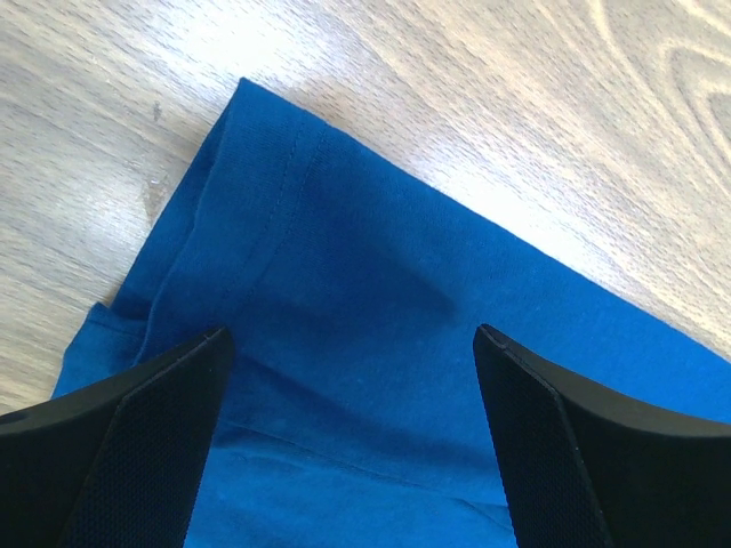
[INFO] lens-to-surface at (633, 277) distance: 0.18 m.
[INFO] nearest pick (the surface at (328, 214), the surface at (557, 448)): The surface at (557, 448).
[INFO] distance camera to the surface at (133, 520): 0.09 m.
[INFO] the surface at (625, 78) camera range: 0.15 m.
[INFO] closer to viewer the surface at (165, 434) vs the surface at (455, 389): The surface at (165, 434).
